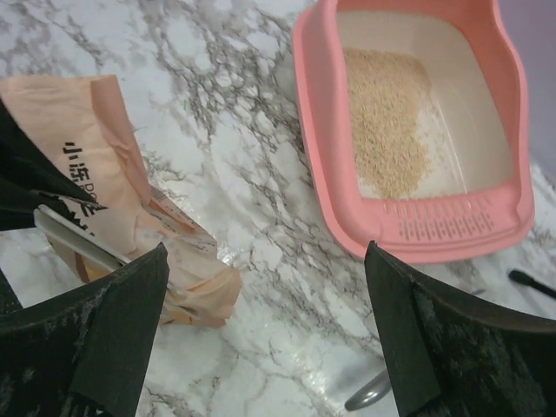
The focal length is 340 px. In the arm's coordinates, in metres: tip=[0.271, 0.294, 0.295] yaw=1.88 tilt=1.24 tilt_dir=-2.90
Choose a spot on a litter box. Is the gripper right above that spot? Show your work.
Litter box: pixel (470, 208)
Going straight down, the gripper lands at: (237, 309)
Gap right in the image ≈ 0.263 m
Gap up in the image ≈ 0.105 m
Image right, in the arm's axes = (cos(yaw), sin(yaw)) = (cos(1.88), sin(1.88)) = (-0.304, 0.953)
Image up, in the arm's axes = (-sin(yaw), cos(yaw)) = (-0.953, -0.304)
Move = gap right × image right + gap up × image up = 0.263 × (-0.304, 0.953) + 0.105 × (-0.953, -0.304) = (-0.180, 0.219) m
New position = tip + move = (0.271, 0.294) + (-0.180, 0.219) = (0.091, 0.513) m
Length of the move = √((-0.180)² + 0.219²) = 0.283 m
Lined up (within 0.02 m)? 0.283 ≥ 0.02, so no
